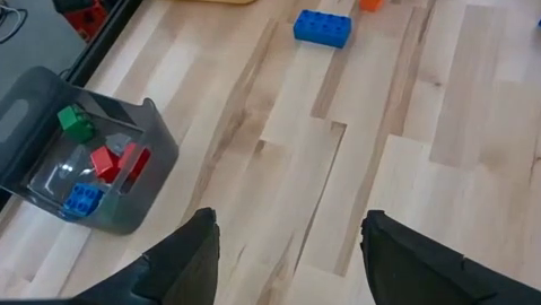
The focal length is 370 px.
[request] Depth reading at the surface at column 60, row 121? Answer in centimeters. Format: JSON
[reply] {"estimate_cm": 43.1}
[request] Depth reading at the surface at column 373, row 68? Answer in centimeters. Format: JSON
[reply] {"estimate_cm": 42.9}
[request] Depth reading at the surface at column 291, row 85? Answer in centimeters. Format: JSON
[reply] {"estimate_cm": 43.9}
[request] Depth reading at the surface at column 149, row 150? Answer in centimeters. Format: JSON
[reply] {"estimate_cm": 36.4}
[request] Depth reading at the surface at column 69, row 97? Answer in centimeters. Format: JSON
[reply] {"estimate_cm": 45.0}
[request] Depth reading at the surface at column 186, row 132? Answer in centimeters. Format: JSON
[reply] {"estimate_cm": 43.5}
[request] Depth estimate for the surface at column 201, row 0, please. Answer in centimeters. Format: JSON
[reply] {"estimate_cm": 52.8}
